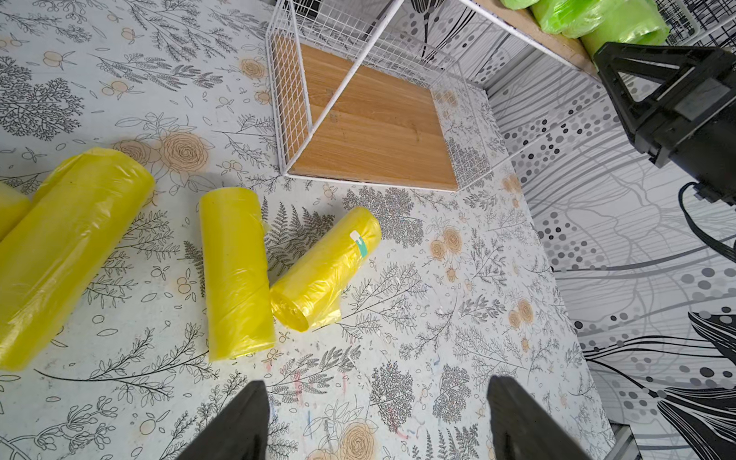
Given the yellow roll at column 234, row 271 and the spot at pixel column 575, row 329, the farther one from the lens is the spot at pixel column 575, row 329.
